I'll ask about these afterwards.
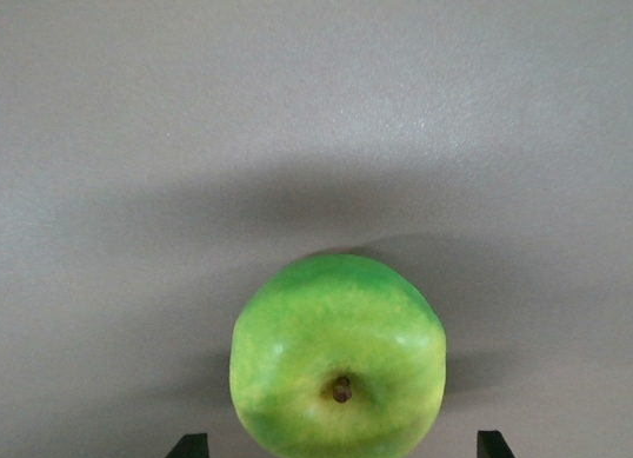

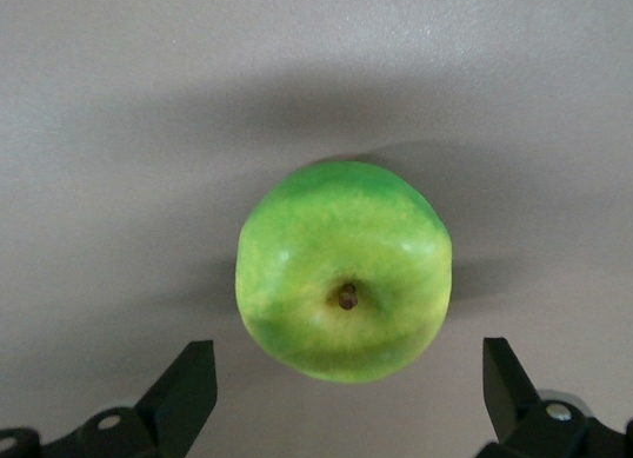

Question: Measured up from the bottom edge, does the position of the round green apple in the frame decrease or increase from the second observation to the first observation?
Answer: decrease

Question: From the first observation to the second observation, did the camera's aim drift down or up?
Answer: down

